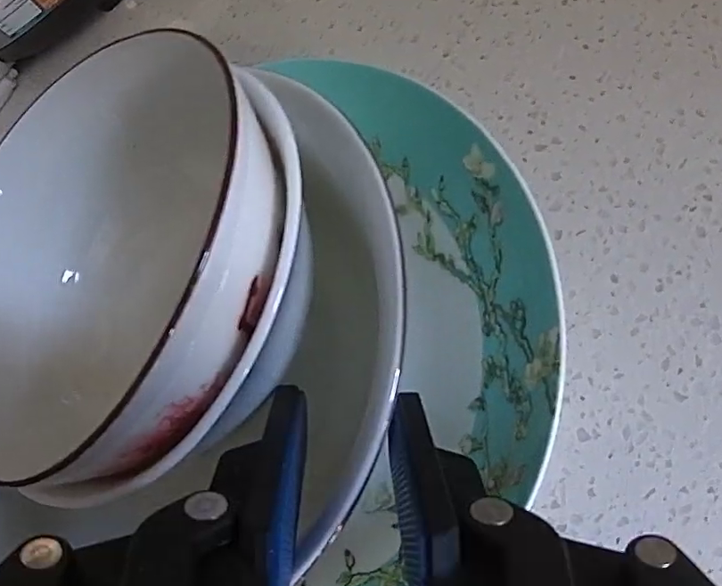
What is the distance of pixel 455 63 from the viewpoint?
211 mm

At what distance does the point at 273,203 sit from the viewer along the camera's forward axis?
4.47 inches

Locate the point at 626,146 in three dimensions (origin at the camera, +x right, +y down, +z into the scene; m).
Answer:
(0.096, -0.052, 0.173)

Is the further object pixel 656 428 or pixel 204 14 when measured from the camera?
pixel 204 14

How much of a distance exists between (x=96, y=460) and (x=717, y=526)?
0.554ft

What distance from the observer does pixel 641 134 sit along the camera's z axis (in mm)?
172

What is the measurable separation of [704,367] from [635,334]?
2.6cm

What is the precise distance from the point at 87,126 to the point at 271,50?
0.432 ft

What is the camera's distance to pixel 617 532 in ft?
0.457

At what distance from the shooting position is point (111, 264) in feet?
0.530

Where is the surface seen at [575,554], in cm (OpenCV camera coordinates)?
(3.4, 4.2, 7.4)

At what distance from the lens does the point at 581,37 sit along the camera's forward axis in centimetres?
19.2

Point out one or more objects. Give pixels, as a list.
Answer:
- teal flowered plate [483, 256]

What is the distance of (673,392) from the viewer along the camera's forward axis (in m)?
0.145

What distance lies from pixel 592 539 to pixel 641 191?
0.115 metres

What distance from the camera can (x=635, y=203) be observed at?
16.7cm

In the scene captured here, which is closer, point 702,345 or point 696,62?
point 702,345

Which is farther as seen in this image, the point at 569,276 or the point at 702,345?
the point at 569,276
